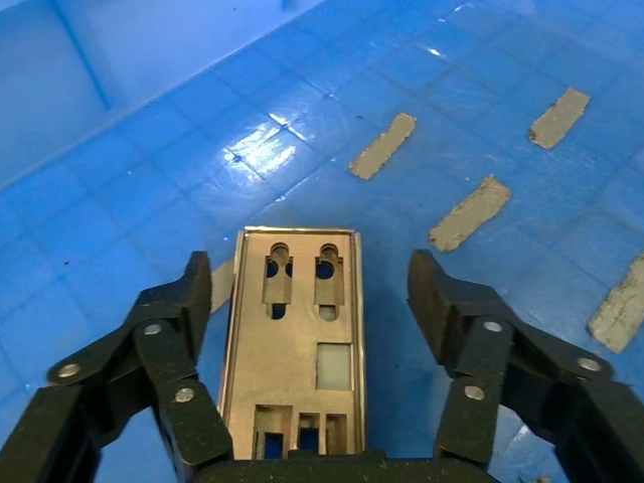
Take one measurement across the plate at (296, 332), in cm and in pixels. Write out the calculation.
True span ~ 4.8 cm
Edges: (228, 343), (362, 341)
Span in the image = sqrt((362 - 228)**2 + (343 - 341)**2) = 134 px
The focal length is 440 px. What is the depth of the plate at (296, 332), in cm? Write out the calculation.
Depth = focal length * true span / span in the image = 440 * 4.8 / 134 = 15.8 cm
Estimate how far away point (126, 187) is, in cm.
21.0
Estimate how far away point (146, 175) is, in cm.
21.3
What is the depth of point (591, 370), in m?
0.10
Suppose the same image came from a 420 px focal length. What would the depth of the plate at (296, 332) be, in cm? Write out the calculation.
Depth = focal length * true span / span in the image = 420 * 4.8 / 134 = 15.0 cm
